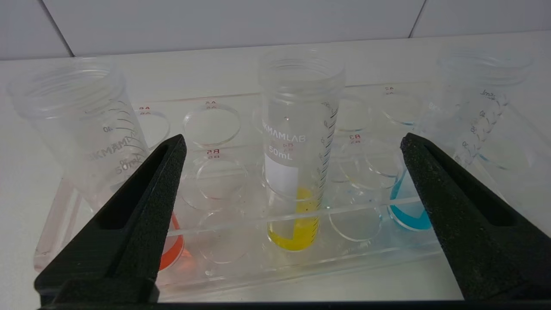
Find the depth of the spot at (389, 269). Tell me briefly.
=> I'd estimate 178 mm.
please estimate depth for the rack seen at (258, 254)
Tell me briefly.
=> Maybe 176 mm.
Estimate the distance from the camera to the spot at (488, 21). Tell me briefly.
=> Somewhere near 345 mm.
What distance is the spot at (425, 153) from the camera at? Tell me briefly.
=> Looks like 104 mm.
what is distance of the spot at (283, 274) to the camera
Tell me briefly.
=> Approximately 173 mm.
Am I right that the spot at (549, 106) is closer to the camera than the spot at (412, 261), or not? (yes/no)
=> no
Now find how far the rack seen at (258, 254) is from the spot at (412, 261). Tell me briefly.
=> Looks like 102 mm.
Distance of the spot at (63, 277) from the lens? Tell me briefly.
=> Around 61 mm.
